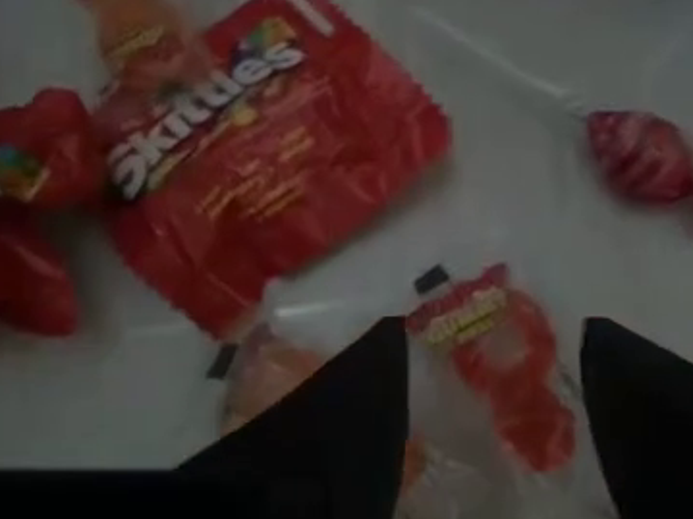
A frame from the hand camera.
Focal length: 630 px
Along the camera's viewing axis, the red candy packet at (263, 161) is 14.9cm out.
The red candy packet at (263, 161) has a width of 5.4cm.
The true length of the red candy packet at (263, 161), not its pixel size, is 8.2cm.
